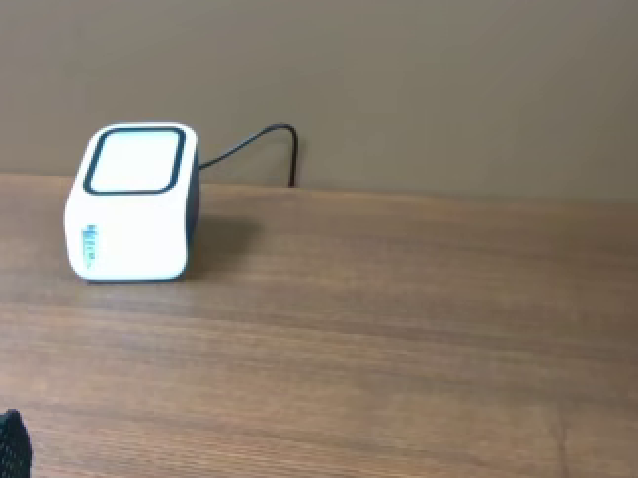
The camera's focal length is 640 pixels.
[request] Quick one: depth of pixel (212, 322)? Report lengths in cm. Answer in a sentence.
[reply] The depth of pixel (212, 322) is 44.4 centimetres.
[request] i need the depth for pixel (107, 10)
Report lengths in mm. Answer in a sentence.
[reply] Looking through the camera, pixel (107, 10) is about 595 millimetres away.
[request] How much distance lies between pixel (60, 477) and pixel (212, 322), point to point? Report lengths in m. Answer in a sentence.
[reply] The vector from pixel (60, 477) to pixel (212, 322) has a length of 0.143 metres.
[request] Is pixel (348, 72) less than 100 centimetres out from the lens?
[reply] yes
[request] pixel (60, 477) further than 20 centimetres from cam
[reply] yes
